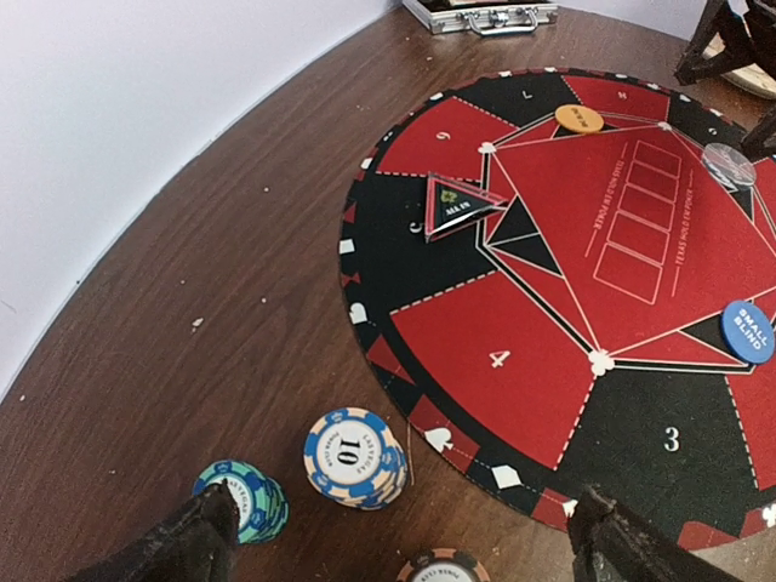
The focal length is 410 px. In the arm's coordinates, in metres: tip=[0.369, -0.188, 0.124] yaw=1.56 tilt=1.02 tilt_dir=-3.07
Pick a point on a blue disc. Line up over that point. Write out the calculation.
Blue disc: at (747, 330)
Where the gripper would land: (435, 530)
Gap right in the picture ≈ 0.221 m
Gap up in the picture ≈ 0.094 m
Picture right, in the arm's axes = (cos(yaw), sin(yaw)) = (cos(1.56), sin(1.56)) = (0.011, 1.000)
Picture up, in the arm's axes = (-sin(yaw), cos(yaw)) = (-1.000, 0.011)
Move = gap right × picture right + gap up × picture up = 0.221 × (0.011, 1.000) + 0.094 × (-1.000, 0.011) = (-0.092, 0.222) m
Goal = tip + move = (0.369, -0.188) + (-0.092, 0.222) = (0.277, 0.034) m
Distance to move = √((-0.092)² + 0.222²) = 0.240 m
Lined up already (within 0.02 m)? 0.240 ≥ 0.02, so no
